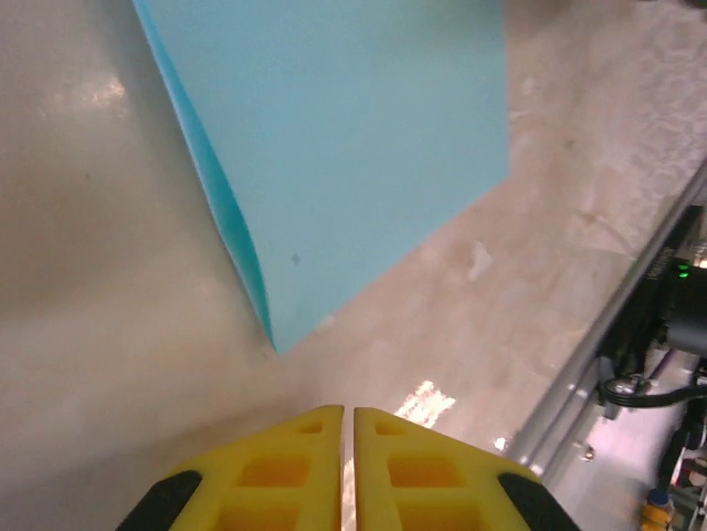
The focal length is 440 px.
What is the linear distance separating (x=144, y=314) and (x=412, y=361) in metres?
0.08

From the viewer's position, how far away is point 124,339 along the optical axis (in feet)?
0.22

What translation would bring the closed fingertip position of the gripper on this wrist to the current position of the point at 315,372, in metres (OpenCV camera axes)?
(-0.008, -0.011, 0.005)

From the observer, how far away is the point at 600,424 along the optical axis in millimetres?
302

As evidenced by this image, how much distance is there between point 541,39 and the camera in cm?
13.5

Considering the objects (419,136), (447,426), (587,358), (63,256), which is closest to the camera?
(63,256)

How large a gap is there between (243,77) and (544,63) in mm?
111

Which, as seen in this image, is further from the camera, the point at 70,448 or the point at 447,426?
the point at 447,426

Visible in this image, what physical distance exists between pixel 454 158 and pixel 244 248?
2.62 inches

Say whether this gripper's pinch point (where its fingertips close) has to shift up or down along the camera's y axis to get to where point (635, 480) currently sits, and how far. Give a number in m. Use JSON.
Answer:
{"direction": "down", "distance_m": 0.204}

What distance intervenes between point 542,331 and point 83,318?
0.18 m

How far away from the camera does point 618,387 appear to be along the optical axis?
0.27 m

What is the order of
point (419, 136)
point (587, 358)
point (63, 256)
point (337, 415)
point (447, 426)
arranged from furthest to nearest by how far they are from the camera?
point (587, 358) > point (447, 426) > point (419, 136) > point (337, 415) > point (63, 256)

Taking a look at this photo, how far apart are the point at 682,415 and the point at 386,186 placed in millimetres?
771

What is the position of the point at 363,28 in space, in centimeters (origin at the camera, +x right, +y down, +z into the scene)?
(0.4, -4.8, 8.6)

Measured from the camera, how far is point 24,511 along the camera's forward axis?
6.3 cm

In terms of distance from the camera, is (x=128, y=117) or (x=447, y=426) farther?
(x=447, y=426)

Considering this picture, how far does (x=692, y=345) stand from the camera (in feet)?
0.97

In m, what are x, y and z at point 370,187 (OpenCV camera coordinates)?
(0.005, -0.018, 0.098)

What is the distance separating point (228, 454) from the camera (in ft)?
0.23

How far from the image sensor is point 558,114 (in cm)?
15.5

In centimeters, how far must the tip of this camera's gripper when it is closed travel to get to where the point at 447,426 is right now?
6.7

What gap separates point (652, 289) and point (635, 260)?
3.4 cm

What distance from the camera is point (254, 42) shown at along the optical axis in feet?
0.23

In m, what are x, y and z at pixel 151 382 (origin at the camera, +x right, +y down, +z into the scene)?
(-0.033, 0.019, 0.072)

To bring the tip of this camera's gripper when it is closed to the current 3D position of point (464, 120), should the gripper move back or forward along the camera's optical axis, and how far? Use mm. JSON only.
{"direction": "forward", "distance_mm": 23}
